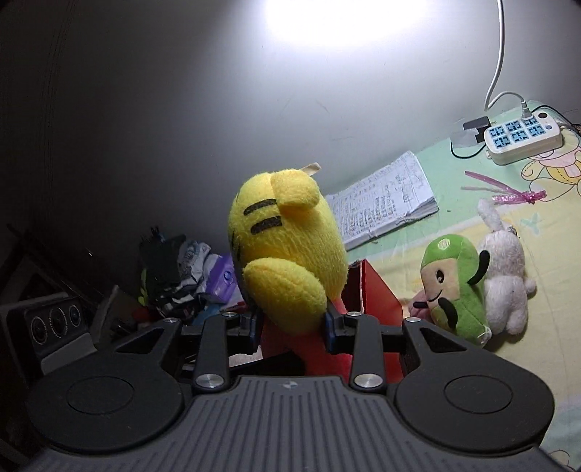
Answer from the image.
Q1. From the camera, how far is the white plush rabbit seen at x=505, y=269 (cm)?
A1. 23.8 centimetres.

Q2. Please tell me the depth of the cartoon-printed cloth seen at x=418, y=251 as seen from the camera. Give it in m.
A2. 0.429 metres.

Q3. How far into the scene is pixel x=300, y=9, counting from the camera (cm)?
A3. Approximately 41.3 centimetres.

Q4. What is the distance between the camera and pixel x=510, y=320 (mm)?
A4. Roughly 225 millimetres.

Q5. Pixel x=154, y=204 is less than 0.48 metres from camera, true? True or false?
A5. False

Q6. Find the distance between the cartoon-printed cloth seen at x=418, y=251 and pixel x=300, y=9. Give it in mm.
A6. Best guess: 531 millimetres.

